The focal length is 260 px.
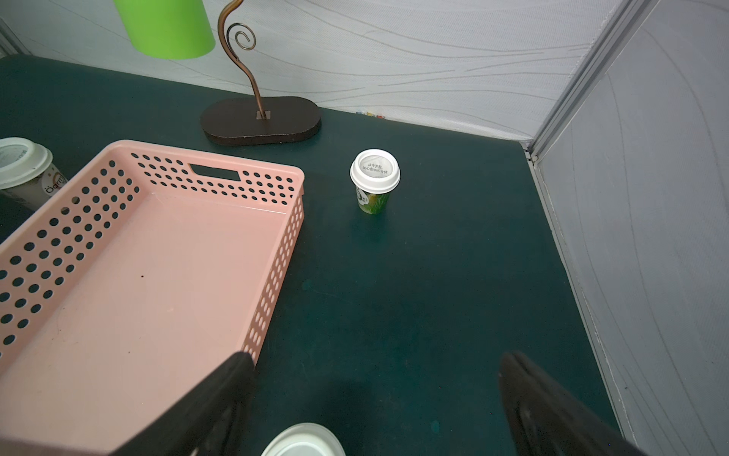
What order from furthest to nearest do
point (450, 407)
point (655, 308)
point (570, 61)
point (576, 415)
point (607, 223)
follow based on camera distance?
point (570, 61)
point (607, 223)
point (655, 308)
point (450, 407)
point (576, 415)

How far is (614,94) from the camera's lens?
1.374ft

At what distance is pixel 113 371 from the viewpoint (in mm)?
266

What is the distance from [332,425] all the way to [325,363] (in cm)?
5.5

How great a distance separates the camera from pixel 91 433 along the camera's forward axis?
238 millimetres

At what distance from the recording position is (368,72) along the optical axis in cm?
52.3

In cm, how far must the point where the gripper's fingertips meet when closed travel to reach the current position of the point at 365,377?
22.5

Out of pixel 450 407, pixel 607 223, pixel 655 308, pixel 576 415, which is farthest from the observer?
pixel 607 223

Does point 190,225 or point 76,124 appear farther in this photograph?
point 76,124

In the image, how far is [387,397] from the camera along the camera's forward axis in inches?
11.09

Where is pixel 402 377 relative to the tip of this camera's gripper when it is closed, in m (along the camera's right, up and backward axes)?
(0.035, -0.116, -0.199)

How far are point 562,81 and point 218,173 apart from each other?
651 mm

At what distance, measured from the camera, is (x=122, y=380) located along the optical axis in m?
0.262

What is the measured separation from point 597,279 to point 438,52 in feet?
1.485

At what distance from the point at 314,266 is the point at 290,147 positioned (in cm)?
24.8

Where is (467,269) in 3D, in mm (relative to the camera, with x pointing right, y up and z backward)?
(144, -66, -385)

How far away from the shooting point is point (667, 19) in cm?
35.2

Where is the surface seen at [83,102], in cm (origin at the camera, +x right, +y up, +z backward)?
(-56.8, 21.9, -50.2)

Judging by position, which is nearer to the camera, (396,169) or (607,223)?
(396,169)

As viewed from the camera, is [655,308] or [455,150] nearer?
[655,308]

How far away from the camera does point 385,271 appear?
367 mm

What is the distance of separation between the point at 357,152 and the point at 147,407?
440mm

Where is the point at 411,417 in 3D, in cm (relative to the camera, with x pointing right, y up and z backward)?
(4.2, -19.4, -27.4)

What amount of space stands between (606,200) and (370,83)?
46.4 cm

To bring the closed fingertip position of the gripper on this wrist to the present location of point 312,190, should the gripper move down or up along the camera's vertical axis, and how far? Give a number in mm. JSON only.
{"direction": "up", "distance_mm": 101}

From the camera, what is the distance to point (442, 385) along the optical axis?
0.295 meters

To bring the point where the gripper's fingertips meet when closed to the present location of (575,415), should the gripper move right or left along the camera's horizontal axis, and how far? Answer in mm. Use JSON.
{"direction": "right", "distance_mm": 51}
